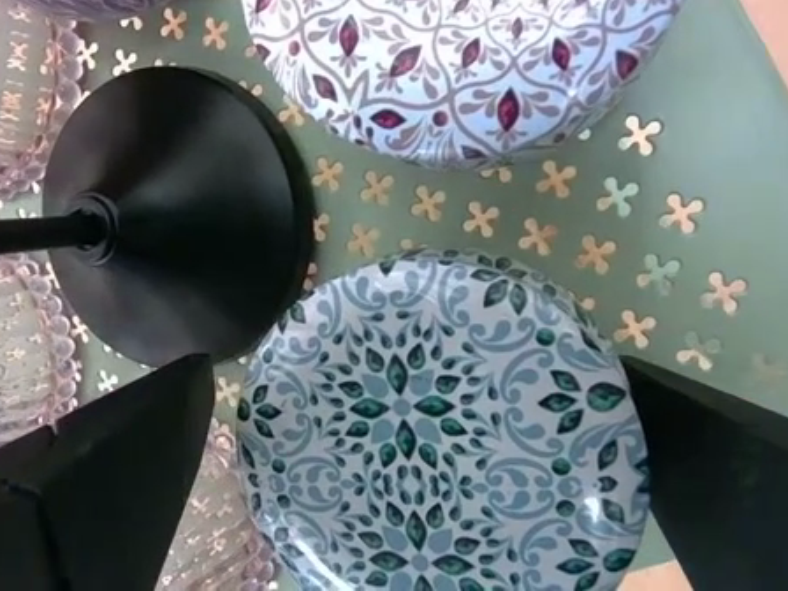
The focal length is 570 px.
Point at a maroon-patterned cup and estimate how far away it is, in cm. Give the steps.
Pixel: (454, 36)
Opposite edges: (264, 61), (646, 61)
Size in the image = 646 - 264 = 382 px
Actual size ~ 5.0 cm
Distance = focal length * actual size / size in the image = 570 * 5.0 / 382 = 7.5 cm
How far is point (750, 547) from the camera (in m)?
0.073
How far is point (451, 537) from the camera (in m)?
0.082
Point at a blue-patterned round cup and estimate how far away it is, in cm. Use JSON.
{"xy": [435, 423], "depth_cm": 8.2}
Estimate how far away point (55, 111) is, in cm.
13.8
